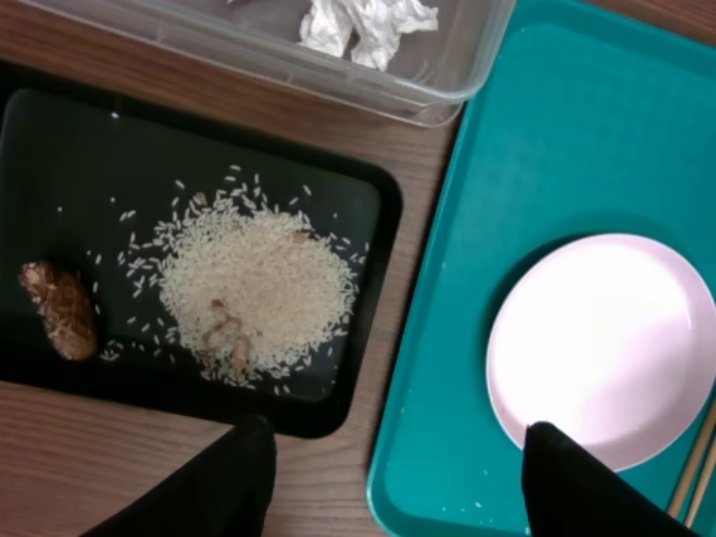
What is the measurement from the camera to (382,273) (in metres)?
0.34

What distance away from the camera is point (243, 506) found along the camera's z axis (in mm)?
81

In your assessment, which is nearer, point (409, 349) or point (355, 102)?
point (355, 102)

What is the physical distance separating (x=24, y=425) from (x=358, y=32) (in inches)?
13.80

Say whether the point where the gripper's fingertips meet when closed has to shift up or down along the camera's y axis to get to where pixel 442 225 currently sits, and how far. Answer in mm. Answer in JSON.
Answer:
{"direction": "up", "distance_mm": 65}

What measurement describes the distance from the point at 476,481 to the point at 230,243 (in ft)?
0.86

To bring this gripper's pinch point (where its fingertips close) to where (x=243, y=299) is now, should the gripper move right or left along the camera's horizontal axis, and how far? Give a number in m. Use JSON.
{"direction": "left", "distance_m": 0.086}

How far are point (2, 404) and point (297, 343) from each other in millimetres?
206

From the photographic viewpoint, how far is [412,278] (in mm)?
355

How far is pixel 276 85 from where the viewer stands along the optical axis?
1.093 ft

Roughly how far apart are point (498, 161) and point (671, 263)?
0.16 m

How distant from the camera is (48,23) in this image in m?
0.32

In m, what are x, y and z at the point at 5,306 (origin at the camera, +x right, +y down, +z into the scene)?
(-0.235, 0.026, 0.344)

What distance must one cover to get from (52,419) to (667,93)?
0.51 meters

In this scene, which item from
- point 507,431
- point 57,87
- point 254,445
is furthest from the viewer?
point 507,431

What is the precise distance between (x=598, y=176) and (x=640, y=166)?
0.04 m

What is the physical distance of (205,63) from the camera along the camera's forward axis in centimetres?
32.9

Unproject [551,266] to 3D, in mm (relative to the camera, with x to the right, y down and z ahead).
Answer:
(144, -2, 350)

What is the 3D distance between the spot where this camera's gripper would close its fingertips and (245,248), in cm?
26.5

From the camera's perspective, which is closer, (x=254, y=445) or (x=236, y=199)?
(x=254, y=445)

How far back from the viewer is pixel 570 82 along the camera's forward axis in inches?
13.33

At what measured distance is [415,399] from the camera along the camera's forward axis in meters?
0.37

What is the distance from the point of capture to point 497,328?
1.153 feet

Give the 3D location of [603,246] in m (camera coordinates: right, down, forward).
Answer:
(0.186, -0.016, 0.352)

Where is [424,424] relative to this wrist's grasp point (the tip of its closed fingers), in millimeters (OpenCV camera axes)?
(44, 86, 275)

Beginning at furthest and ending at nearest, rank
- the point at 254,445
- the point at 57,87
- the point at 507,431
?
the point at 507,431, the point at 57,87, the point at 254,445

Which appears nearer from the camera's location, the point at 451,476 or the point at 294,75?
the point at 294,75
